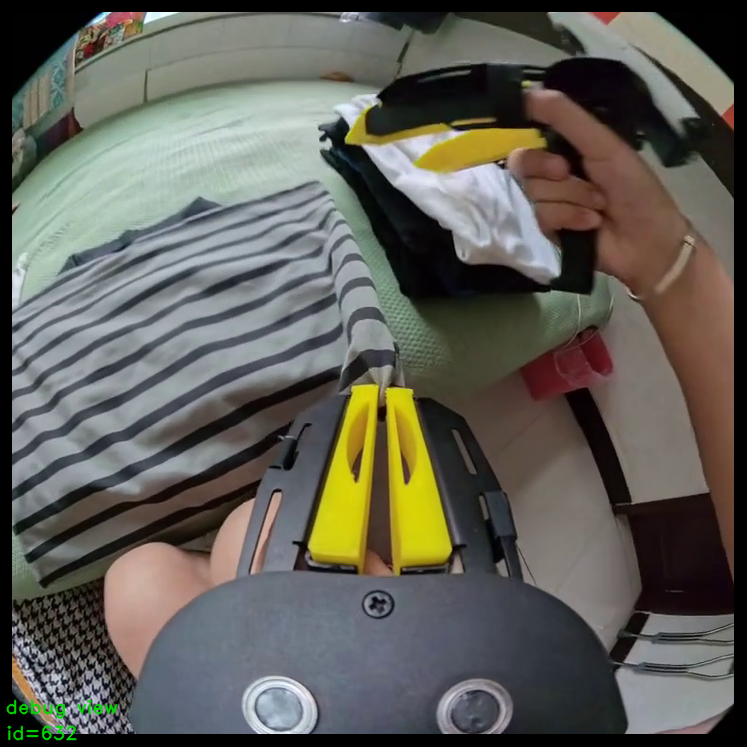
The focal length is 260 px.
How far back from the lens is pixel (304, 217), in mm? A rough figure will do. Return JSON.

{"result_mm": 347}

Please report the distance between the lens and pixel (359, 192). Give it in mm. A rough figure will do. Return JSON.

{"result_mm": 405}

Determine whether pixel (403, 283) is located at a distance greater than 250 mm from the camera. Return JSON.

{"result": true}

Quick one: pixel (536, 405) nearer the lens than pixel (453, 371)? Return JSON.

{"result": false}

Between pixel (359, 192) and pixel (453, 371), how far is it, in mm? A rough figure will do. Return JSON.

{"result_mm": 340}

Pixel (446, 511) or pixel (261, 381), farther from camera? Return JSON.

{"result": "pixel (261, 381)"}

